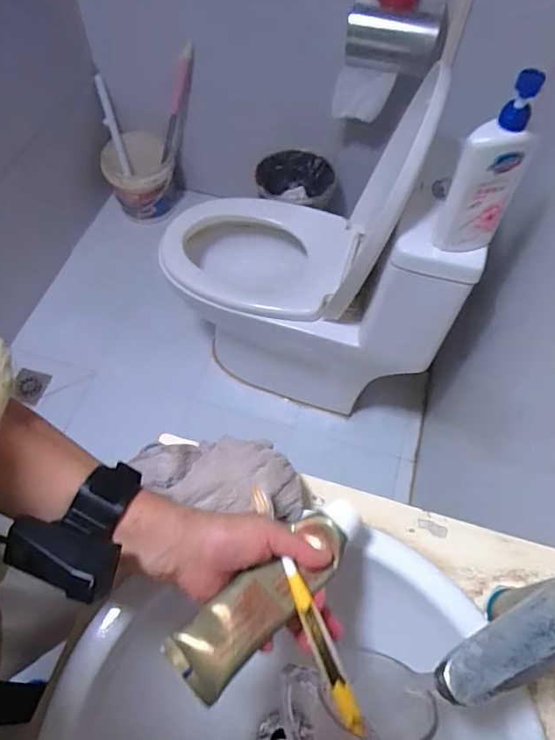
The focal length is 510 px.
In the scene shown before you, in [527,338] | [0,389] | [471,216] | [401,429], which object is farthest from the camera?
[401,429]

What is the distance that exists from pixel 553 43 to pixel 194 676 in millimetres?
1056

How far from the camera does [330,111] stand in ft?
4.619

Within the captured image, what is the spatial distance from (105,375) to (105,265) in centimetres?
38.8

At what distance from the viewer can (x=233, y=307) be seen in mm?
1090

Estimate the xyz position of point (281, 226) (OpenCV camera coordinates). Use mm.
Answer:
(8, -352, 1252)

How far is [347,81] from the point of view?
130.7 centimetres

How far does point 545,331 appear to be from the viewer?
1044 mm

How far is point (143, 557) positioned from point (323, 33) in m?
1.302

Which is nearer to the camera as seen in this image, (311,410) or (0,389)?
(0,389)

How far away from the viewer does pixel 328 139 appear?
1.492 m

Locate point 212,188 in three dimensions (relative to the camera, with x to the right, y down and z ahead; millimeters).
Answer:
(-214, -597, 1680)

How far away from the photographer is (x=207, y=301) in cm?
111.4

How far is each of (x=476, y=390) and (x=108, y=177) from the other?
4.162 feet

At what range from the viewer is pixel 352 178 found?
1.548m

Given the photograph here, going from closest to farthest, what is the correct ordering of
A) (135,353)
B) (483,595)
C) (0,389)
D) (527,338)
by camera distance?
(0,389)
(483,595)
(527,338)
(135,353)

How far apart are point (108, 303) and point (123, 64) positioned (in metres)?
0.683

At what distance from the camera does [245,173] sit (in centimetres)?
161.4

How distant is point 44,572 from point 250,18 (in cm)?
138.0

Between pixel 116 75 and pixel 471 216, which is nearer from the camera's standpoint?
pixel 471 216

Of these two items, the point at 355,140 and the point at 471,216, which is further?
the point at 355,140

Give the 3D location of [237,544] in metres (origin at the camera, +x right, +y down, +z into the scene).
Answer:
(-0.030, 0.129, 0.372)

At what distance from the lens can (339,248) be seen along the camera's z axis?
1.218 metres
